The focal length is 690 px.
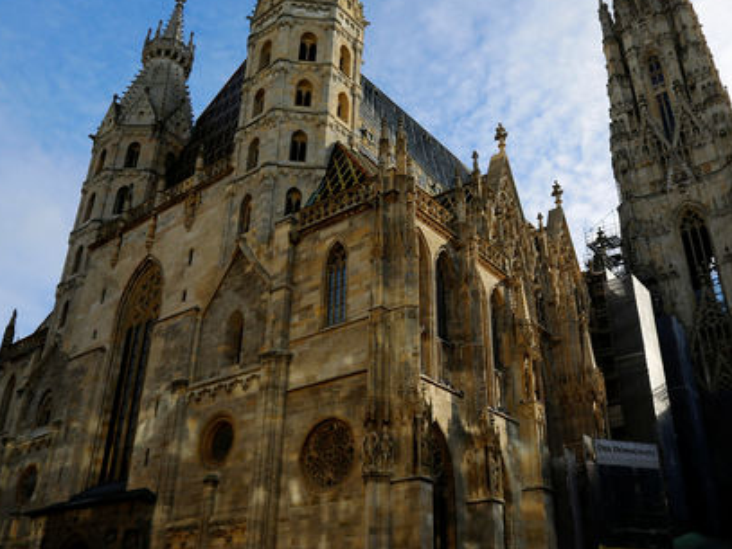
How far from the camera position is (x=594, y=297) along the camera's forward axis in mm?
34030

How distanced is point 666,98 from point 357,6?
27231 mm

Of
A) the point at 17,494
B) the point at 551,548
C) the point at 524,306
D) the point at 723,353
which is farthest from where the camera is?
the point at 723,353

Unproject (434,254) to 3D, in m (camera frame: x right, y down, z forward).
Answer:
(2.28, -0.65, 22.60)

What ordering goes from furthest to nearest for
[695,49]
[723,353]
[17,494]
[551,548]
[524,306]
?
[695,49] → [723,353] → [17,494] → [524,306] → [551,548]

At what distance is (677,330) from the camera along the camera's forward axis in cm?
3446

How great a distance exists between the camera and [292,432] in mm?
20676

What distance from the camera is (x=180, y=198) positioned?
30.3 metres

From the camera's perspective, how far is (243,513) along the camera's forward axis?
20.7 meters

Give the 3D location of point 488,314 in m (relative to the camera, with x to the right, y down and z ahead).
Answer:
(4.26, 1.37, 23.58)

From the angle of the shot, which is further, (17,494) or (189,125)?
(189,125)

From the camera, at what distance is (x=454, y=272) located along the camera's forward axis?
23.5 m

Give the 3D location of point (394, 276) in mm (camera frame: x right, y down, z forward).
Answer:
(899, 54, 20557)

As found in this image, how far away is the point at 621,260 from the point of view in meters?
40.3

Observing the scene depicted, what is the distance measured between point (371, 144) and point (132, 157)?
13.3 metres

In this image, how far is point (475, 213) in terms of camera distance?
84.1ft

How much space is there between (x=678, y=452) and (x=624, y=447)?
390 inches

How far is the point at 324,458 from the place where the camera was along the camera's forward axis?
1975 cm

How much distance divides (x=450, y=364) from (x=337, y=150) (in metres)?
9.65

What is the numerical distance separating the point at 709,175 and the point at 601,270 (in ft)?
45.3

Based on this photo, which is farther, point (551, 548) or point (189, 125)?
point (189, 125)

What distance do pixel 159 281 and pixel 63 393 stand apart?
237 inches
